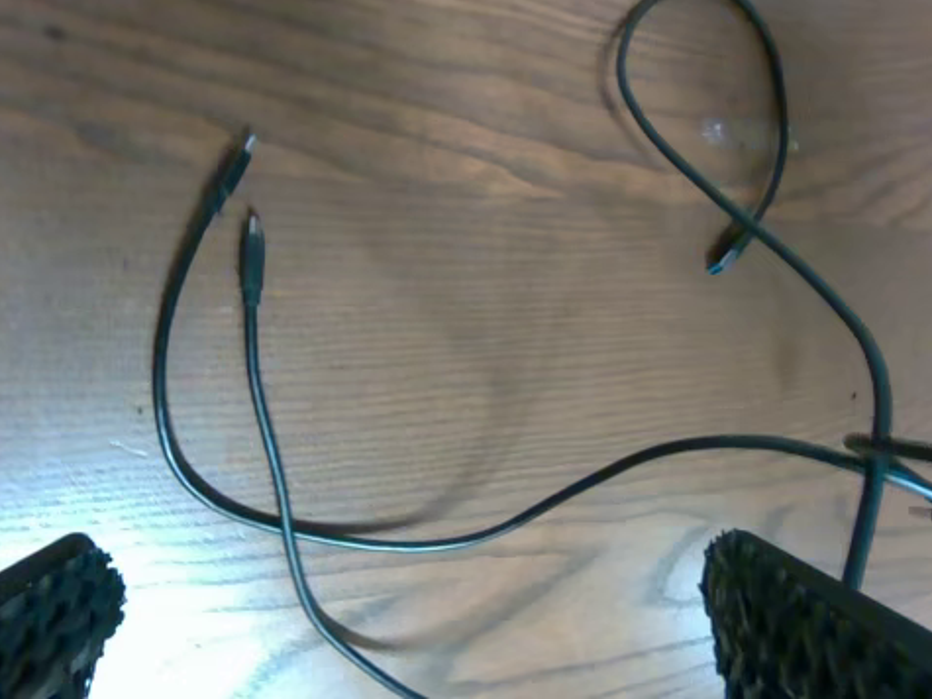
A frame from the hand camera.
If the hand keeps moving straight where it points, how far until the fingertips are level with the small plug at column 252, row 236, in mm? approx. 165 mm
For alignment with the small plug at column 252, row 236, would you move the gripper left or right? left
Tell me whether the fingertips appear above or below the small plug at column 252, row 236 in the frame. below
